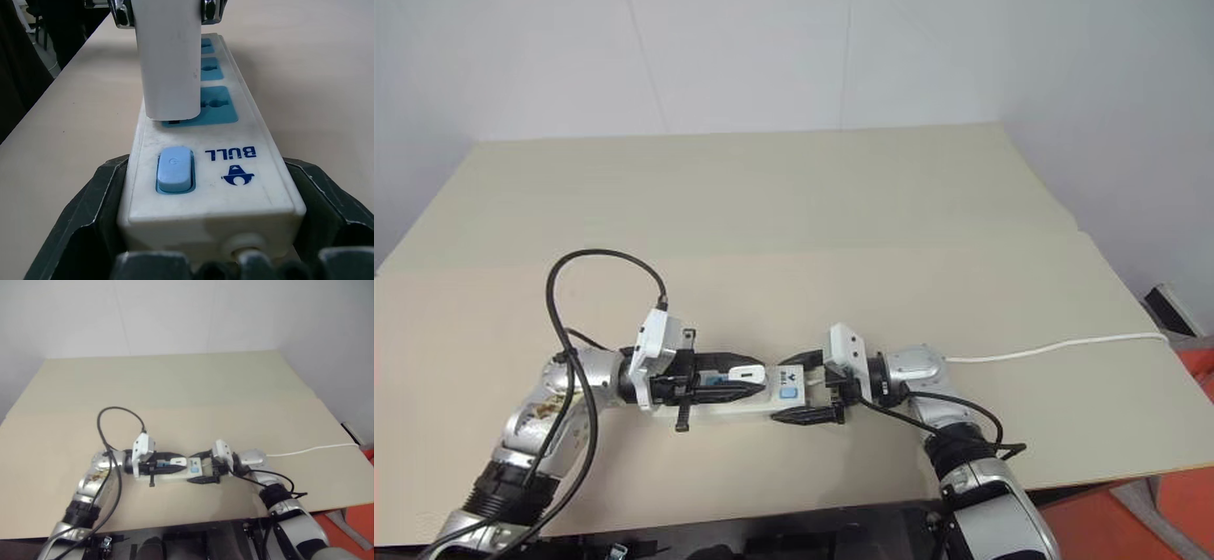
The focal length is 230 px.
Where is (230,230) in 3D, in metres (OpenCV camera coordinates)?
(0.013, 0.026, 0.065)

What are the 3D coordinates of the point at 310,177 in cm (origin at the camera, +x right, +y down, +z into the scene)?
(3.9, 1.2, 7.0)

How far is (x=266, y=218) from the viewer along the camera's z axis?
0.063m

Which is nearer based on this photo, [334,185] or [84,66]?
[334,185]

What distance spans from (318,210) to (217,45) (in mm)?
138

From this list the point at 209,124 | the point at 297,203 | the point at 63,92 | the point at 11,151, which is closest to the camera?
the point at 297,203

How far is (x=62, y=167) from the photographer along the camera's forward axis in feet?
0.436

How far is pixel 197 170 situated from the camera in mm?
74

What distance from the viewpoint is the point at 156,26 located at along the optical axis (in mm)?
71

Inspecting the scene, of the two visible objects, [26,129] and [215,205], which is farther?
[26,129]

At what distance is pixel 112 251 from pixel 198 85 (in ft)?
0.197

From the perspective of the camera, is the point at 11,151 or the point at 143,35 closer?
the point at 143,35

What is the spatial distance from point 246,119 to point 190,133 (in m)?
0.024

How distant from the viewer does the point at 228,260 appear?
7.0 cm

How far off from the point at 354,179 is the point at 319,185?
7.0 centimetres

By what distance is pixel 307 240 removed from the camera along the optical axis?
0.219 ft

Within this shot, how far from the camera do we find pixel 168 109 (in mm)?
85

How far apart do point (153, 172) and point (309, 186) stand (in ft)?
0.156

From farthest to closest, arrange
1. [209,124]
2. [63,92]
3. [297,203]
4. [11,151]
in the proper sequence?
[63,92], [11,151], [209,124], [297,203]

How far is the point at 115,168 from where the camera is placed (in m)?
0.076

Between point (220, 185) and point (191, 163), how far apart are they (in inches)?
0.45

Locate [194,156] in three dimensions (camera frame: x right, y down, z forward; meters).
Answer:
(0.004, 0.006, 0.079)

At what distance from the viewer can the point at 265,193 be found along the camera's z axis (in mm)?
66
